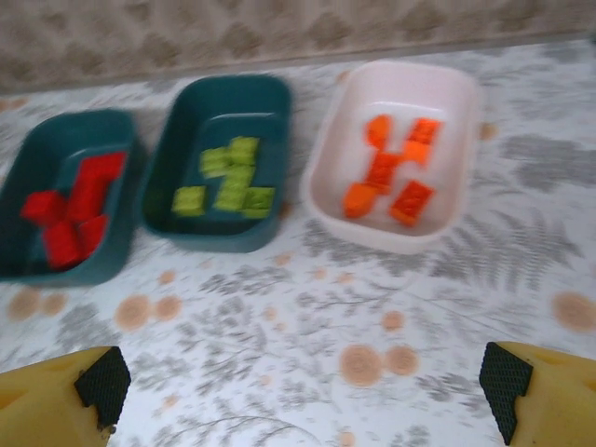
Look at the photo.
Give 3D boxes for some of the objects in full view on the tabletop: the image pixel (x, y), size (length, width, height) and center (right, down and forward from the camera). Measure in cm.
- dark green plastic tray: [209, 112]; [24.6, 16.2, 6.6]; [-9.3, -7.4, 45.9] cm

